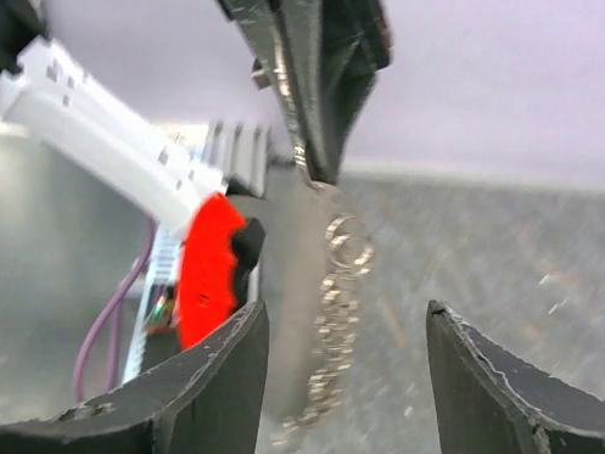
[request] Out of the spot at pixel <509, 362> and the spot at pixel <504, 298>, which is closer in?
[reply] spot at pixel <509, 362>
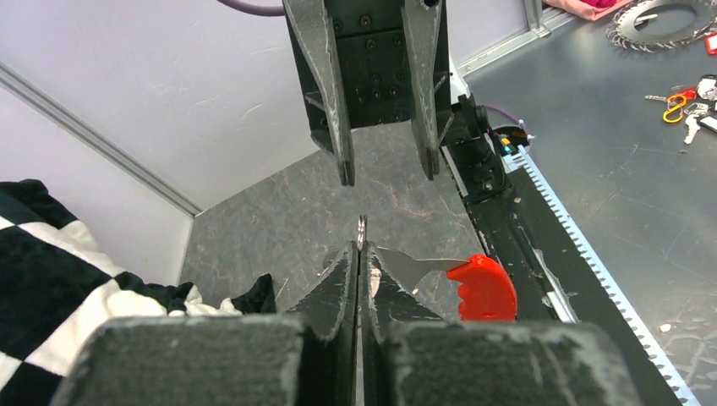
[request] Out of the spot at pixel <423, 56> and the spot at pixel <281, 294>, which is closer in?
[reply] spot at pixel <423, 56>
